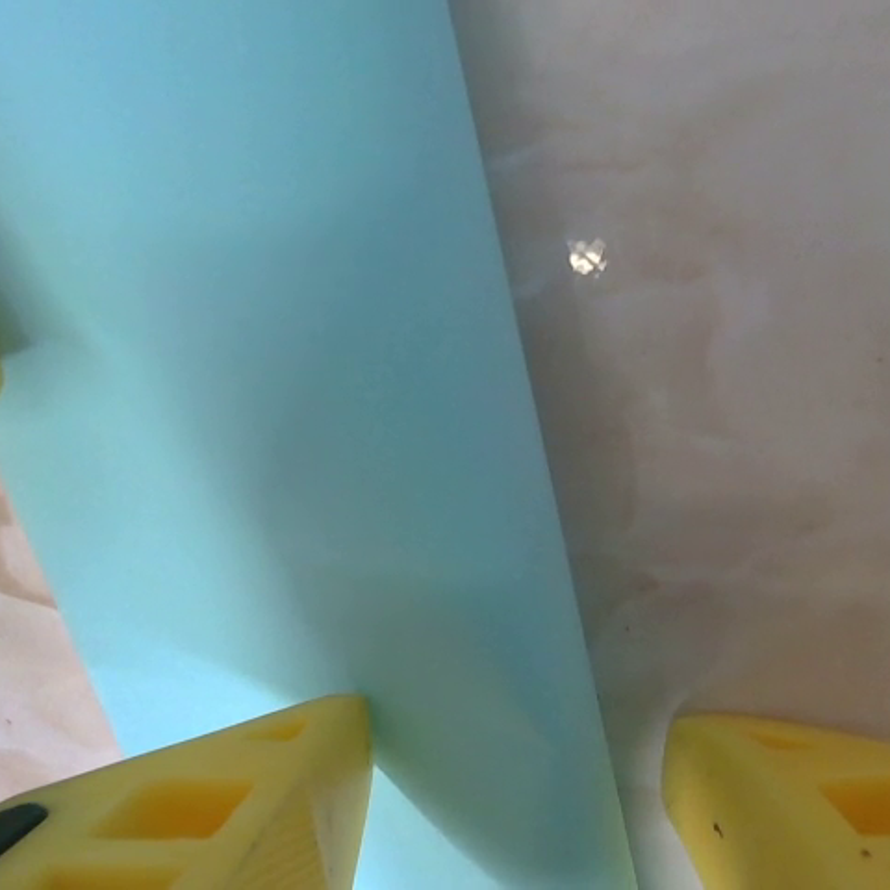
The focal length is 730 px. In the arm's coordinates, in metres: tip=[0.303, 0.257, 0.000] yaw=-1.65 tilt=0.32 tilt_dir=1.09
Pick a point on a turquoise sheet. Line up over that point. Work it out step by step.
Turquoise sheet: at (217, 227)
Where the gripper would land: (537, 728)
Gap right in the picture ≈ -0.031 m
Gap up in the picture ≈ 0.061 m
Picture right, in the arm's axes = (cos(yaw), sin(yaw)) = (cos(-1.65), sin(-1.65)) = (-0.079, -0.997)
Picture up, in the arm's axes = (-sin(yaw), cos(yaw)) = (0.997, -0.079)
Move = gap right * picture right + gap up * picture up = -0.031 * (-0.079, -0.997) + 0.061 * (0.997, -0.079) = (0.063, 0.026) m
New position = tip + move = (0.303, 0.257) + (0.063, 0.026) = (0.366, 0.283) m
Length of the move = sqrt(0.063^2 + 0.026^2) = 0.068 m
Already lined up (within 0.02 m)? 0.068 >= 0.02, so no
